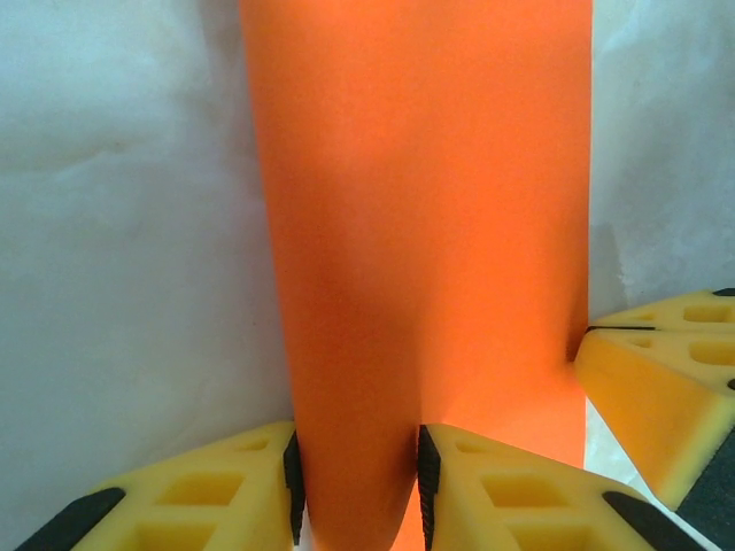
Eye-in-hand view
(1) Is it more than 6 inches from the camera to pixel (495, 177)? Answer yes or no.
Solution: No.
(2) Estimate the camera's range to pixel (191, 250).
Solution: Approximately 3.1 inches.
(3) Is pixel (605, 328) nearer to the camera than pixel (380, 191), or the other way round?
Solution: Pixel (380, 191).
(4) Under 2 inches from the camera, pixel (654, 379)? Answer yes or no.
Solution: No.
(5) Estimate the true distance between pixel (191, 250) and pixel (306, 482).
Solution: Approximately 1.9 inches.
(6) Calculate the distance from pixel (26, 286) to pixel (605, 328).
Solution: Approximately 5.1 inches.
